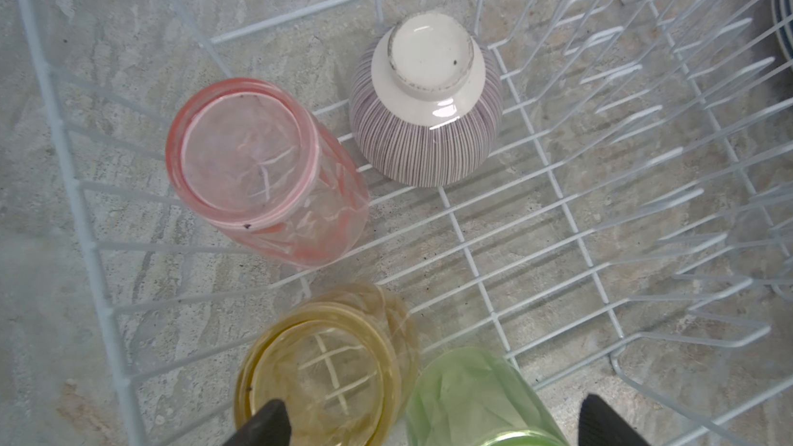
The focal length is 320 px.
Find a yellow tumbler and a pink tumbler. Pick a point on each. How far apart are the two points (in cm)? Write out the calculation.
Yellow tumbler: at (324, 384), depth ≈ 12.6 cm
Pink tumbler: at (263, 170), depth ≈ 14.0 cm
Difference in the image plane ≈ 8.6 cm
Depth difference = 14.0 - 12.6 = 1.4 cm
Straight-line distance = √(difference in the image plane² + depth difference²) = √(8.6² + 1.4²) = 8.7 cm
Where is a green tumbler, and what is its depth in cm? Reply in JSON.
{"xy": [484, 424], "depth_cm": 13.5}
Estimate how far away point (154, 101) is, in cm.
25.6
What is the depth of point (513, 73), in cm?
24.5
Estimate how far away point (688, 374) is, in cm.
24.9
